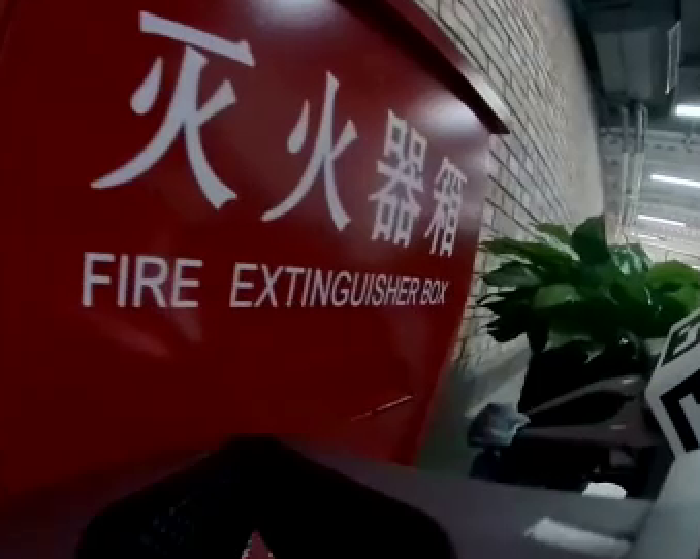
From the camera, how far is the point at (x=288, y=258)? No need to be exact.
Around 13 cm
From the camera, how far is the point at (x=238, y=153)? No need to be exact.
Around 10 cm
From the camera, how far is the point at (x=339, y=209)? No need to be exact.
Around 14 cm
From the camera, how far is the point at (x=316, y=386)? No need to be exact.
Around 16 cm
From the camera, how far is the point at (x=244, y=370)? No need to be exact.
Around 12 cm
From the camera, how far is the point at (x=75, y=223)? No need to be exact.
Around 6 cm
